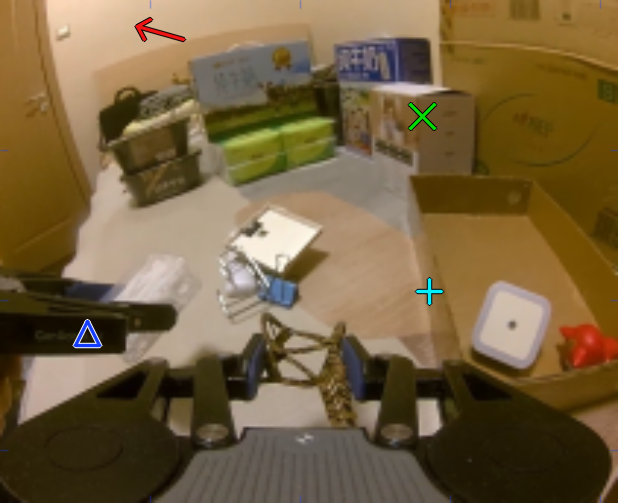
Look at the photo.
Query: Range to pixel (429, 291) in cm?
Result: About 29.2 cm.
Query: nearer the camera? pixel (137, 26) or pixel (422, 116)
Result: Pretty sure it's pixel (422, 116).
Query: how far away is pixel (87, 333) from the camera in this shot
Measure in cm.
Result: 10.6 cm or so.
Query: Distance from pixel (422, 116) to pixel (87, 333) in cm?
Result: About 45.9 cm.
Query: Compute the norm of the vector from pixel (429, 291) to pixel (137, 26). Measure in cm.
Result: About 188.9 cm.
